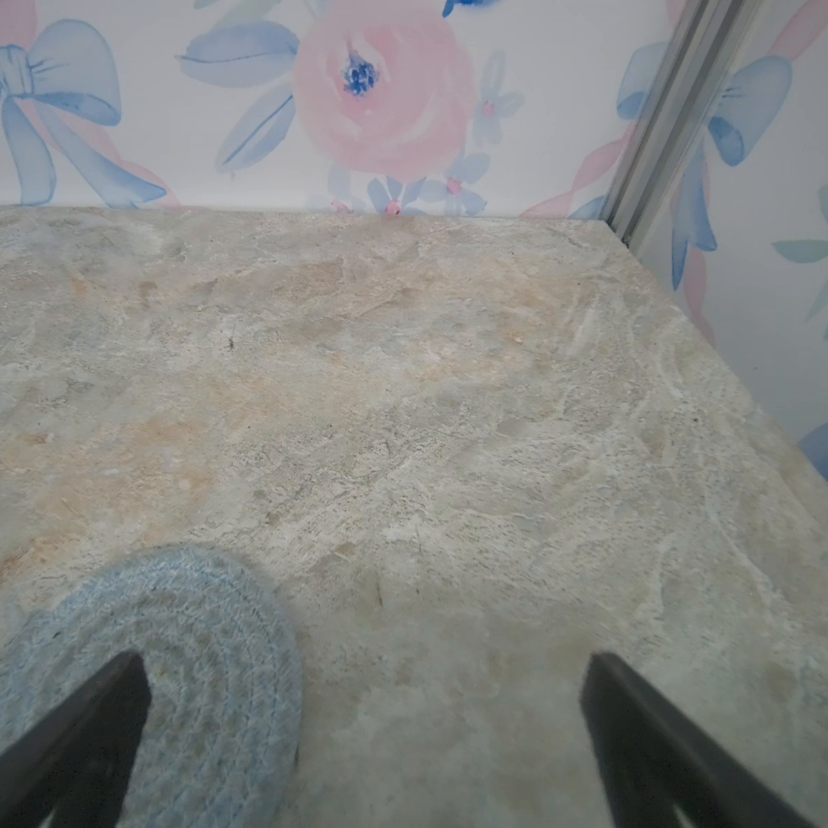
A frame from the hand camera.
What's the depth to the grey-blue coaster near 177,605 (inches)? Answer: Roughly 6.9 inches
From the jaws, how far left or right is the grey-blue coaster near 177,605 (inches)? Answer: Left by 2.9 inches
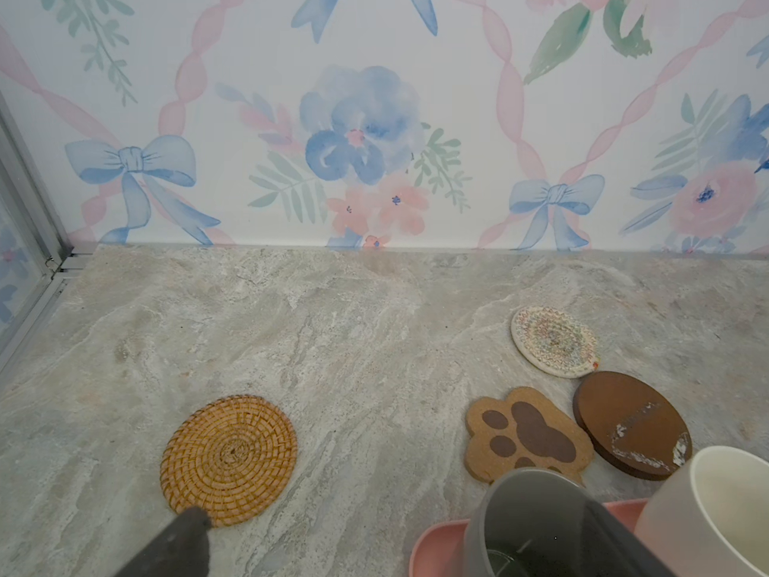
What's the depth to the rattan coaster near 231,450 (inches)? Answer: Roughly 13.1 inches
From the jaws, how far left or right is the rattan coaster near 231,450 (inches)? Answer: Left by 5.1 inches
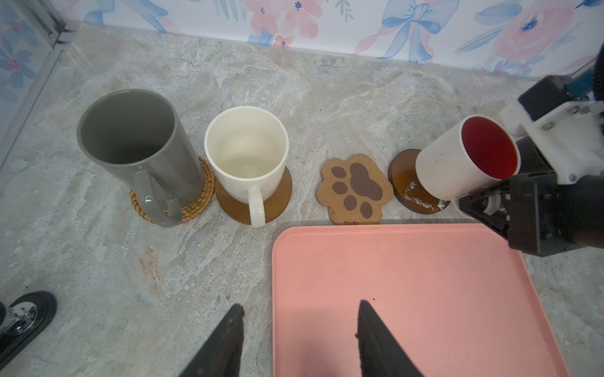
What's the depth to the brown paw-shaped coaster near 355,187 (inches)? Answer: Roughly 12.7 inches
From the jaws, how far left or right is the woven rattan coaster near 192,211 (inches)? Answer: Left by 5.5 inches
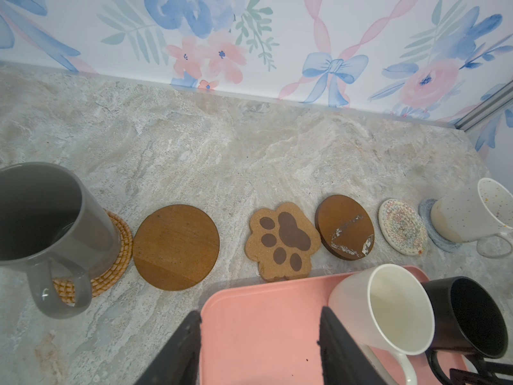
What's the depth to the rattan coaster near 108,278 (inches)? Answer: Roughly 10.0 inches
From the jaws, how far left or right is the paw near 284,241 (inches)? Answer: Right by 1.6 inches
